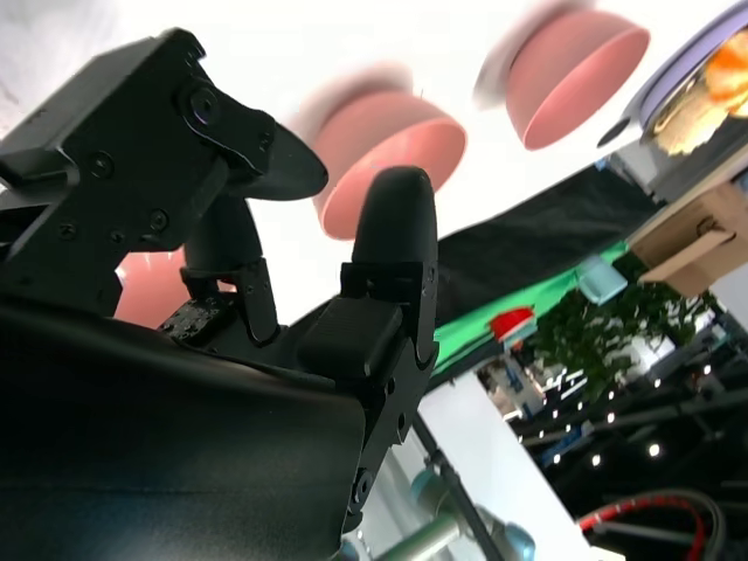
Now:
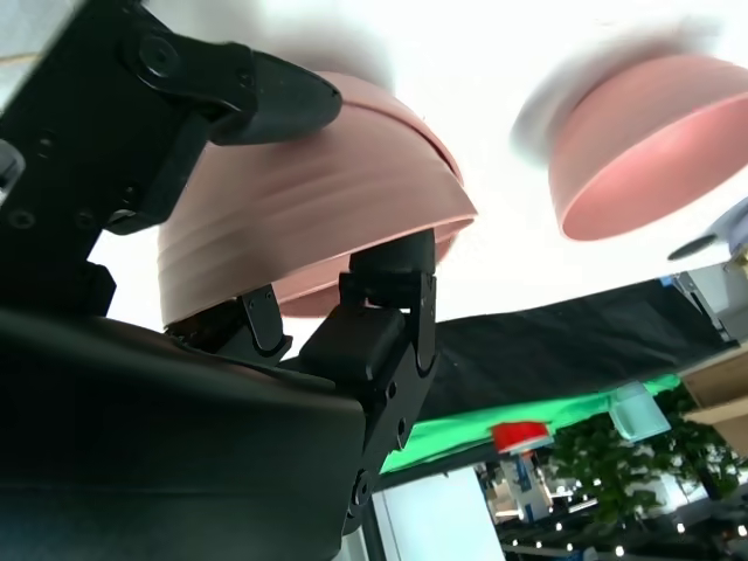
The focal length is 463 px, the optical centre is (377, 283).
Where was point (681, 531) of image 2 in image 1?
[658, 385]
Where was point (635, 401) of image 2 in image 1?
[596, 270]
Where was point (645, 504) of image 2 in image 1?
[623, 367]
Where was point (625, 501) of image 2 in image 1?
[607, 371]
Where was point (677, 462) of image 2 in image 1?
[643, 324]
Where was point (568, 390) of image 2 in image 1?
[543, 275]
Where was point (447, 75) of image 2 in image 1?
[435, 61]
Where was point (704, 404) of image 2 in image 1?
[653, 265]
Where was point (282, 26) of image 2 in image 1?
[343, 61]
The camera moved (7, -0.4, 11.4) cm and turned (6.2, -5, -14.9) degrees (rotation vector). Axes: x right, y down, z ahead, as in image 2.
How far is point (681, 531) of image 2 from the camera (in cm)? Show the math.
In image 1: (658, 385)
Lens distortion: small
With the camera's turn undone = (658, 385) rotated by (-6.2, 5, 14.9) degrees = (682, 529)
Shift in y = 529 - 531 = -2 px, too small to triangulate
Depth by eye ≈ 443.5 cm
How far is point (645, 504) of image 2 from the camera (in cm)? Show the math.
In image 1: (623, 367)
Lens distortion: small
With the camera's turn undone = (623, 367) rotated by (-6.2, 5, 14.9) degrees = (647, 497)
Shift in y = 497 - 504 = -7 px, too small to triangulate
Depth by eye ≈ 342.4 cm
